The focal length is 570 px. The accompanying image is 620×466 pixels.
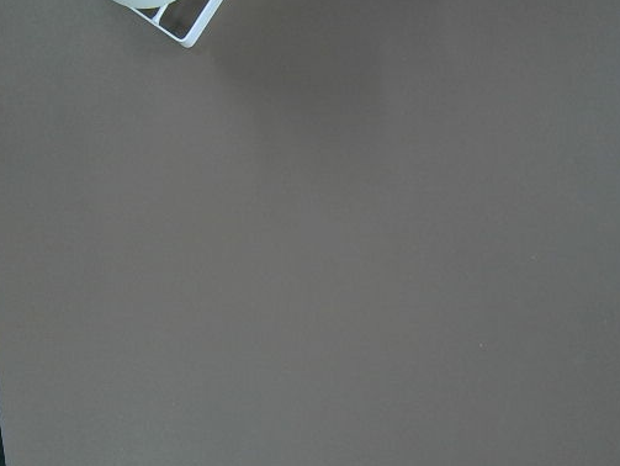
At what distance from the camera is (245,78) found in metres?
0.384

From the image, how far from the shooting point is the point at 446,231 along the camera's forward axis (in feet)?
1.216

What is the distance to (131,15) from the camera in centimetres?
39.3

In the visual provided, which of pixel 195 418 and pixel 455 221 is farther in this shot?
pixel 195 418

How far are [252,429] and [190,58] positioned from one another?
0.256 metres

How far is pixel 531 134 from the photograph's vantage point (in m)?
0.363

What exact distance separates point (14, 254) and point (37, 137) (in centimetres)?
8.5

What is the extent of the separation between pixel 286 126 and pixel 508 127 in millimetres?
142

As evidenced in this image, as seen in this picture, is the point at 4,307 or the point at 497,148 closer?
the point at 497,148

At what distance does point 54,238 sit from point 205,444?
17.9cm

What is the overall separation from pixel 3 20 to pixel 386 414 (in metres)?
0.383

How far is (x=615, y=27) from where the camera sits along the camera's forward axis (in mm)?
355

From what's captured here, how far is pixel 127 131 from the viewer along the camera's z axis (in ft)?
1.296

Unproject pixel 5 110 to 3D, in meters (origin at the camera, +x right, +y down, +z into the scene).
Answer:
(-0.217, -0.088, 0.406)

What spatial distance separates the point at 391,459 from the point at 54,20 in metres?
0.379

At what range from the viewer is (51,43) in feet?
1.314

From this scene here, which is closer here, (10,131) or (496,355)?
(496,355)

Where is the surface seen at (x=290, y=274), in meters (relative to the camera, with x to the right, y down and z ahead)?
(-0.013, 0.028, 0.384)

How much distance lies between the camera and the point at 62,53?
1.311 ft

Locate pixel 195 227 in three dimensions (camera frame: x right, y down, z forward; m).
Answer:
(-0.078, -0.004, 0.391)

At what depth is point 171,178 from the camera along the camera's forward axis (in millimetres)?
392
